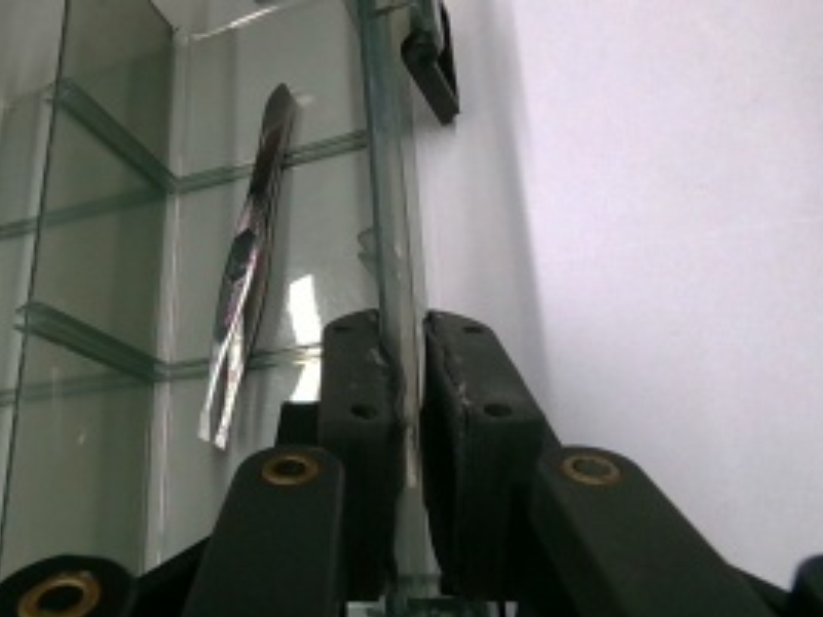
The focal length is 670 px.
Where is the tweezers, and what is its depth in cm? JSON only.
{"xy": [241, 294], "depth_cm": 14.5}
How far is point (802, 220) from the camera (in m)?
0.116
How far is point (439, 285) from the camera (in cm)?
13.6
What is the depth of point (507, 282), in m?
0.131
